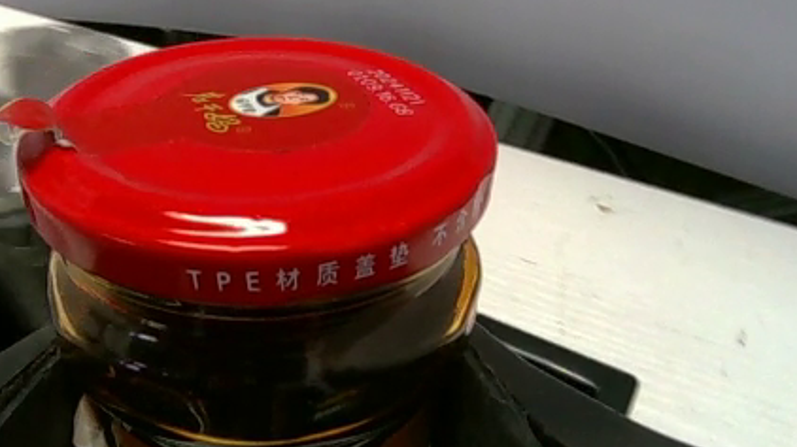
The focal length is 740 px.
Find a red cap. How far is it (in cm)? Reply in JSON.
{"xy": [246, 174], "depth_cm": 8.7}
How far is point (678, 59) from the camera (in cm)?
34.0
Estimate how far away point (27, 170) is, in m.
0.091
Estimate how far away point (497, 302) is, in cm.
32.0
